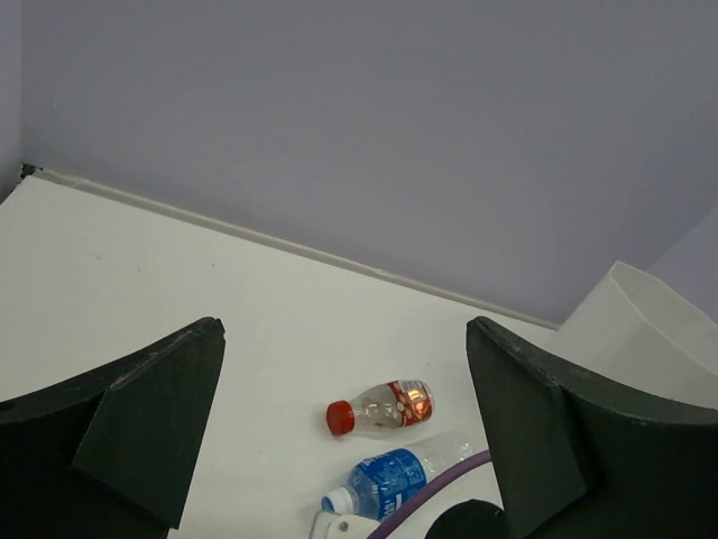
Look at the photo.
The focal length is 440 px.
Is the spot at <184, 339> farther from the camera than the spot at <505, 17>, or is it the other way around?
spot at <505, 17>

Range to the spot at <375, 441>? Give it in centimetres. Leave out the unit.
56.2

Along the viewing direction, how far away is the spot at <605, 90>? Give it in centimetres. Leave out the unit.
69.5

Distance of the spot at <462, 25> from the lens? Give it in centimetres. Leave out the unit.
60.8

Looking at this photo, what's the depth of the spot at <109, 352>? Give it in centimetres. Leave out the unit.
48.8

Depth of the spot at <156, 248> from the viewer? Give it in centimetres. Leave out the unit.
63.8

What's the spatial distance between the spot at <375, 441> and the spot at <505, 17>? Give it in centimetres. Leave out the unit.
60.5

